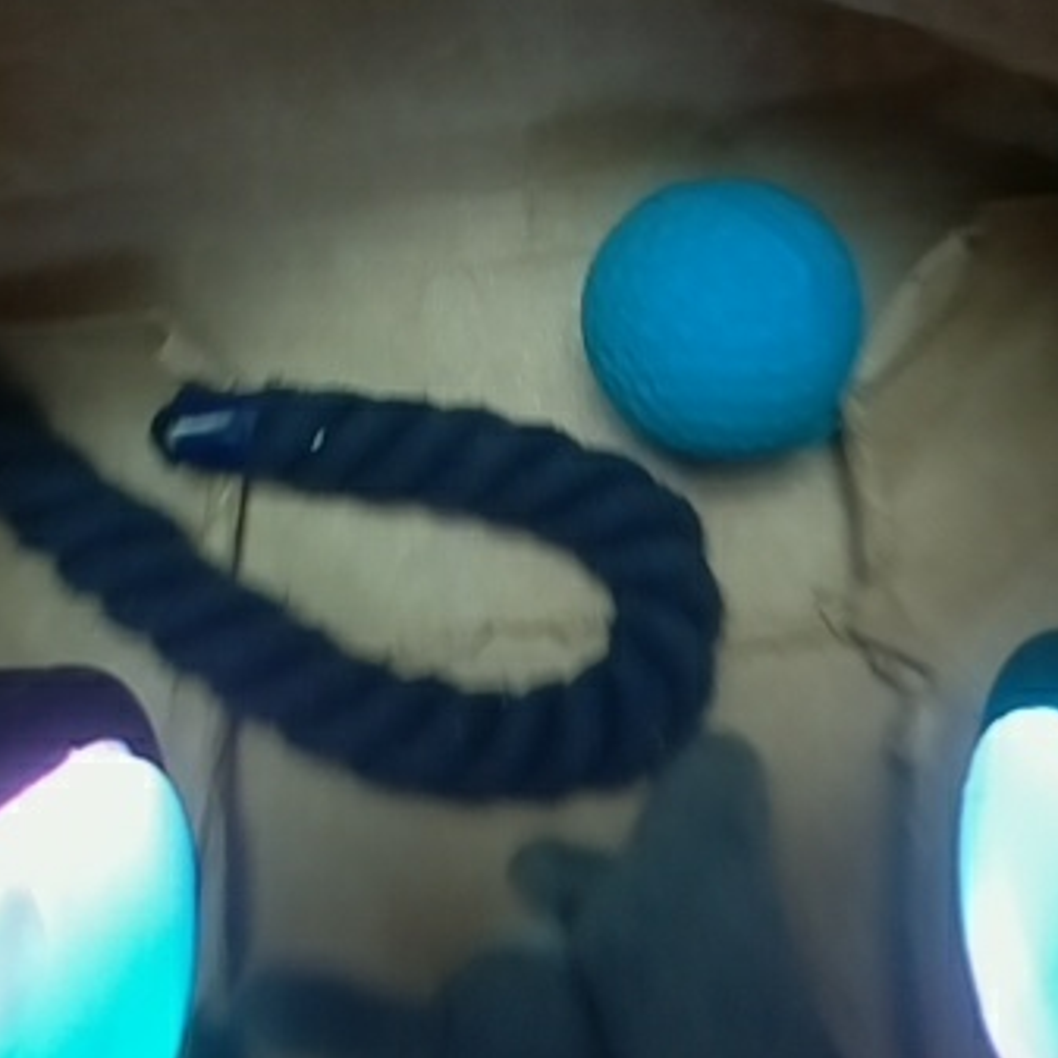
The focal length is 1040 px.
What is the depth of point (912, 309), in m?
0.155
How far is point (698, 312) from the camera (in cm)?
14.1
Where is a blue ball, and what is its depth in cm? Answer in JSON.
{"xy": [720, 290], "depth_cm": 14.1}
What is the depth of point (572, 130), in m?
0.171
